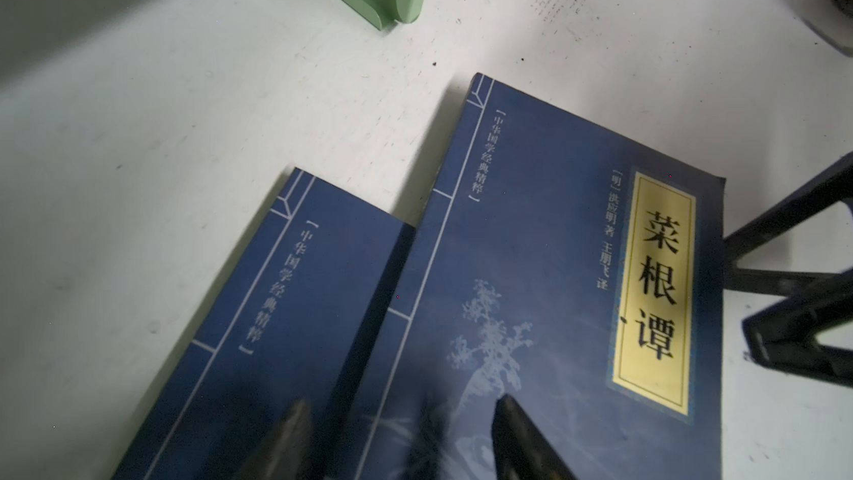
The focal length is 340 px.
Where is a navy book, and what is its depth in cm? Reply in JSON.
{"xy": [557, 303], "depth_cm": 13.5}
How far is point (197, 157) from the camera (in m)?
0.144
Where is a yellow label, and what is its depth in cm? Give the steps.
Location: (652, 351)
Opposite edges: (650, 399), (660, 181)
Size in the image = √((660 − 650)² + (399 − 181)²) = 218 px
Physical size ≈ 9.3 cm
Distance = focal length × physical size / size in the image = 340 × 9.3 / 218 = 14.5 cm
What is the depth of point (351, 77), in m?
0.174
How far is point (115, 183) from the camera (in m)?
0.134
